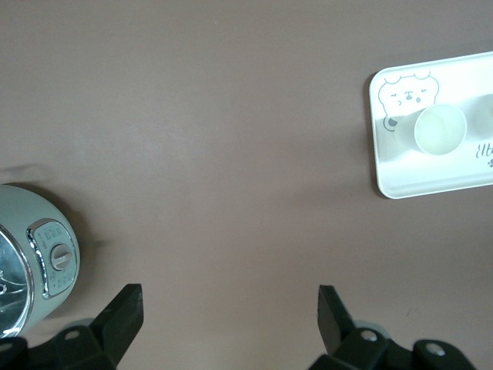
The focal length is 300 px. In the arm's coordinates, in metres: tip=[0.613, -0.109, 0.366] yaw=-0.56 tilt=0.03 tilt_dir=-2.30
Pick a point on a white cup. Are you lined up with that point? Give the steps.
White cup: at (434, 130)
Where the gripper would land: (244, 198)
Error right in the image ≈ 0.287 m
Error up in the image ≈ 0.108 m
Image right, in the arm's axes = (cos(yaw), sin(yaw)) = (cos(-0.56), sin(-0.56)) = (0.847, -0.531)
Image up, in the arm's axes = (-sin(yaw), cos(yaw)) = (0.531, 0.847)
Move = error right * image right + error up * image up = 0.287 * (0.847, -0.531) + 0.108 * (0.531, 0.847) = (0.300, -0.061) m
Target = tip + move = (0.613, -0.109) + (0.300, -0.061) = (0.913, -0.170) m
Length of the move = sqrt(0.300^2 + (-0.061)^2) = 0.306 m
Lined up (within 0.02 m)? 0.306 >= 0.02, so no
